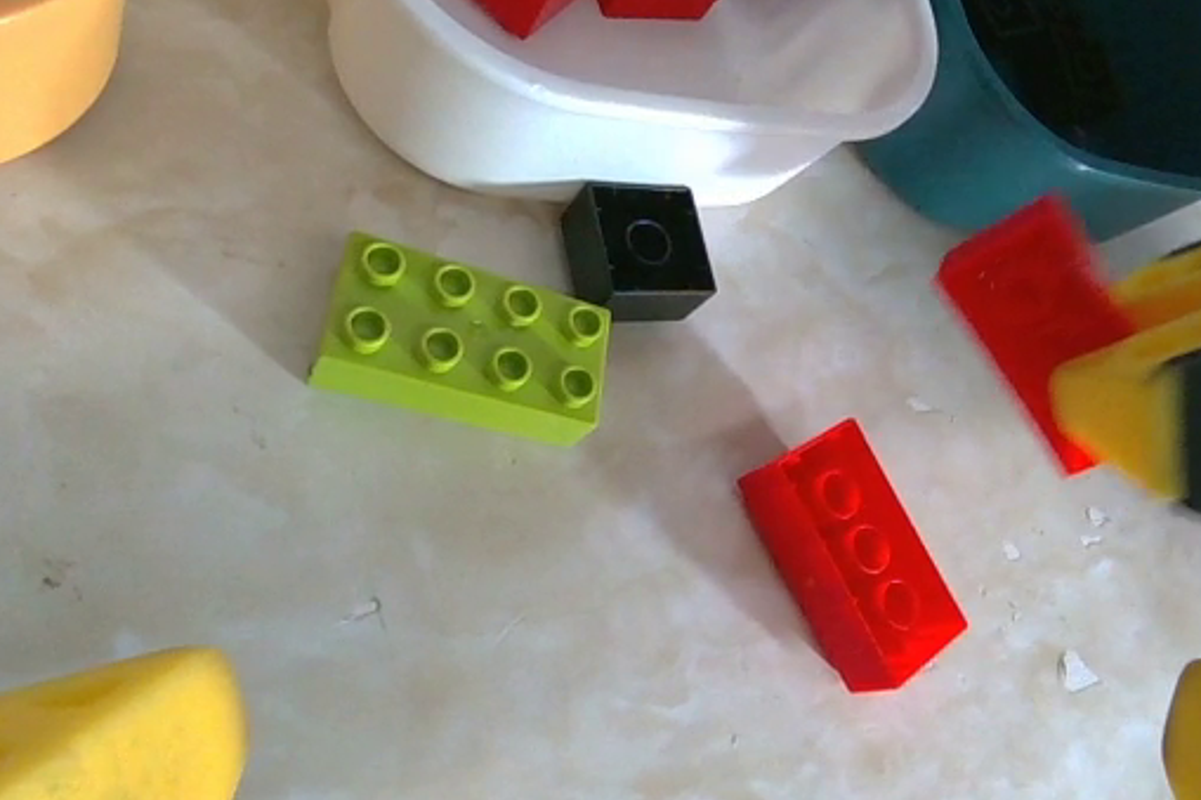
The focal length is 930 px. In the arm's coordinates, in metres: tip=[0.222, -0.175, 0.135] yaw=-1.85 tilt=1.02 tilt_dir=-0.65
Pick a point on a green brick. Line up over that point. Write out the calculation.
Green brick: at (442, 338)
Spot straight below the gripper: (397, 757)
Gap right in the image ≈ -0.009 m (measured parallel to the ground, though from here the point appears right of the landing spot)
Gap up in the image ≈ 0.085 m
Image right, in the arm's axes = (cos(yaw), sin(yaw)) = (cos(-1.85), sin(-1.85)) = (-0.276, -0.961)
Image up, in the arm's axes = (-sin(yaw), cos(yaw)) = (0.961, -0.276)
Move = gap right × image right + gap up × image up = -0.009 × (-0.276, -0.961) + 0.085 × (0.961, -0.276) = (0.084, -0.015) m
Target = tip + move = (0.222, -0.175) + (0.084, -0.015) = (0.306, -0.190) m
Distance to move = √(0.084² + (-0.015)²) = 0.085 m
Lined up to begin with (within 0.02 m)? 0.085 ≥ 0.02, so no
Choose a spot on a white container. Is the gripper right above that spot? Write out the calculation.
White container: at (815, 55)
Spot straight below the gripper: (397, 757)
Gap right in the image ≈ 0.090 m
Gap up in the image ≈ 0.207 m
Image right, in the arm's axes = (cos(yaw), sin(yaw)) = (cos(-1.85), sin(-1.85)) = (-0.276, -0.961)
Image up, in the arm's axes = (-sin(yaw), cos(yaw)) = (0.961, -0.276)
Move = gap right × image right + gap up × image up = 0.090 × (-0.276, -0.961) + 0.207 × (0.961, -0.276) = (0.174, -0.144) m
Target = tip + move = (0.222, -0.175) + (0.174, -0.144) = (0.396, -0.319) m
Distance to move = √(0.174² + (-0.144)²) = 0.226 m
Lined up (within 0.02 m)? 0.226 ≥ 0.02, so no
